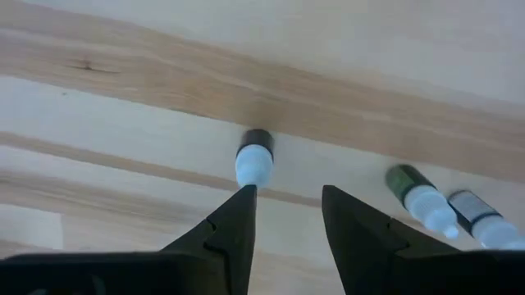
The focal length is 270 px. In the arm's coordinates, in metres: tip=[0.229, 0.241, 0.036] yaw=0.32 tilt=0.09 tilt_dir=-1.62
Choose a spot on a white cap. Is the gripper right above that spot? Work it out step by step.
White cap: pixel (253, 160)
Where the gripper would land: (284, 143)
Error right in the image ≈ -0.016 m
Error up in the image ≈ 0.005 m (measured parallel to the ground, though from here the point appears below the landing spot)
Image right, in the arm's axes = (cos(yaw), sin(yaw)) = (cos(0.32), sin(0.32)) = (0.949, 0.315)
Image up, in the arm's axes = (-sin(yaw), cos(yaw)) = (-0.315, 0.949)
Move = error right · image right + error up · image up = -0.016 · (0.949, 0.315) + 0.005 · (-0.315, 0.949) = (-0.017, 0.000) m
Target = tip + move = (0.229, 0.241) + (-0.017, 0.000) = (0.212, 0.241) m
Length of the move = √((-0.017)² + 0.000²) = 0.017 m
Lined up (within 0.02 m)? 0.017 < 0.02, so yes
